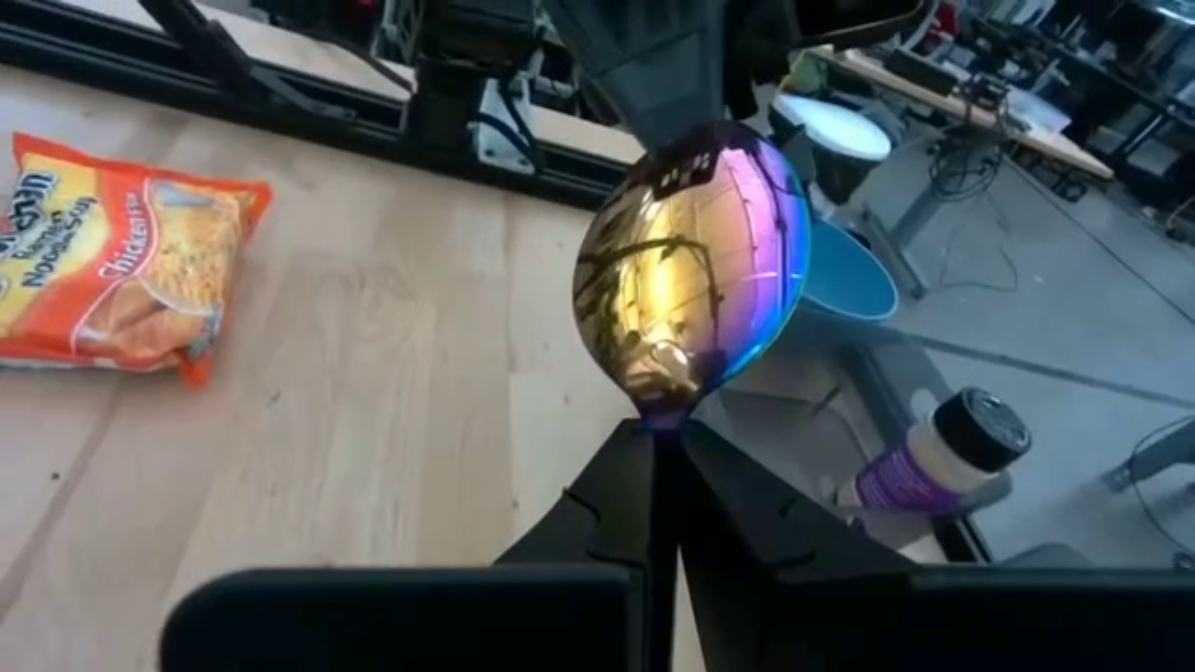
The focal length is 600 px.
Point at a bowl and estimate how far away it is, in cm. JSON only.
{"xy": [658, 415], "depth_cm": 9.9}
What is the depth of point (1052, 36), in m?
4.37
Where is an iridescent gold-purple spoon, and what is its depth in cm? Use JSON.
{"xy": [695, 262], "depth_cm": 10.3}
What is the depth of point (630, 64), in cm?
14.4
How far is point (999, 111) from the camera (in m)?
2.21
